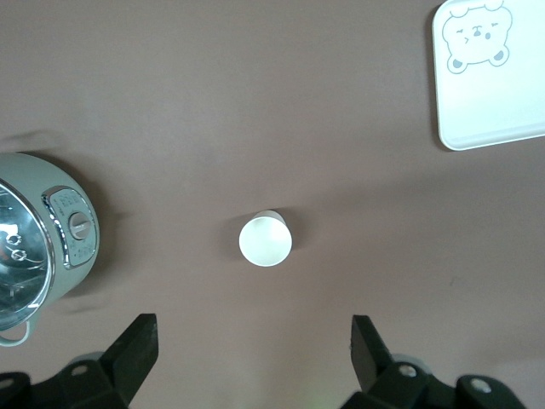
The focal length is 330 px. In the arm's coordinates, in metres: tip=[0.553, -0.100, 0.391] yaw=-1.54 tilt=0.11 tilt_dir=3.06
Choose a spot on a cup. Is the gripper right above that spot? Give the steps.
Cup: at (266, 236)
Going straight down, the gripper lands at: (271, 198)
Gap right in the image ≈ -0.007 m
Gap up in the image ≈ -0.041 m
Image right, in the arm's axes = (cos(yaw), sin(yaw)) = (cos(-1.54), sin(-1.54)) = (0.031, -1.000)
Image up, in the arm's axes = (-sin(yaw), cos(yaw)) = (1.000, 0.031)
Move = gap right · image right + gap up · image up = -0.007 · (0.031, -1.000) + (-0.041) · (1.000, 0.031) = (-0.041, 0.006) m
Goal = tip + move = (0.553, -0.100) + (-0.041, 0.006) = (0.512, -0.094) m
Distance to move = √((-0.041)² + 0.006²) = 0.041 m
Lined up (within 0.02 m)? 0.041 ≥ 0.02, so no
